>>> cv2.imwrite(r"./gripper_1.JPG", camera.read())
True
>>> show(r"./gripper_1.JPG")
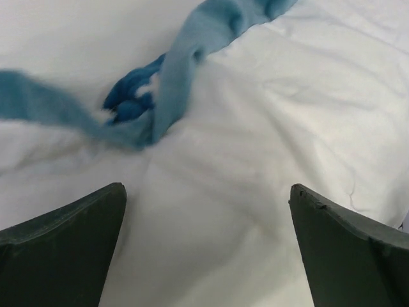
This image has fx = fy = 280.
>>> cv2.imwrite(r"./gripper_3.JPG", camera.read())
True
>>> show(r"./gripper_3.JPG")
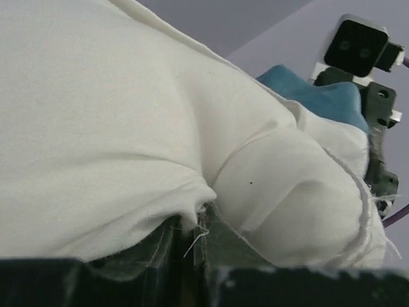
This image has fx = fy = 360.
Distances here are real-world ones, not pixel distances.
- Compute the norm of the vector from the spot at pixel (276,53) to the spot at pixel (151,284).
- 85.1 centimetres
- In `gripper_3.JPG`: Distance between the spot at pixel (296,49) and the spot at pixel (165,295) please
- 83.4 centimetres
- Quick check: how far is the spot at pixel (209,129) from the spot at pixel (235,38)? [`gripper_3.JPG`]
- 71.9 centimetres
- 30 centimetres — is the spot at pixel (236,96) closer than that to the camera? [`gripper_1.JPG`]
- Yes
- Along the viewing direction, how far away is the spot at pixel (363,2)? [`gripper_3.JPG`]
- 78.2 centimetres
